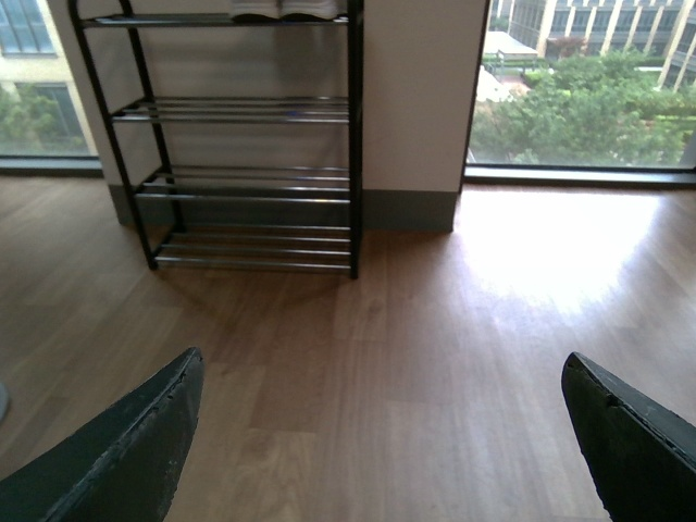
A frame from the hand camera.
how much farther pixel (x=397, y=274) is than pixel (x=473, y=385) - 27.9cm.
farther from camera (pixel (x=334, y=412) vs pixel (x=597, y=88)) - Pixel (x=597, y=88).
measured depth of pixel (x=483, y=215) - 126.3cm.
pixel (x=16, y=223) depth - 125.3cm.
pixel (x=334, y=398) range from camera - 71.6cm.
